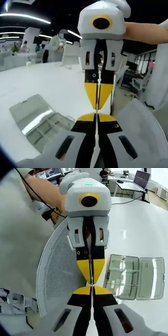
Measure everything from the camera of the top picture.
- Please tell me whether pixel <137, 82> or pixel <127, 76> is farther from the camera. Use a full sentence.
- For pixel <137, 82> versus pixel <127, 76>, the deeper object is pixel <127, 76>.
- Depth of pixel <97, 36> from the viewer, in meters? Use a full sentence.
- The camera sees pixel <97, 36> at a depth of 0.11 m.
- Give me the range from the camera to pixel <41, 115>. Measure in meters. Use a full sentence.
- The camera is separated from pixel <41, 115> by 0.22 m.
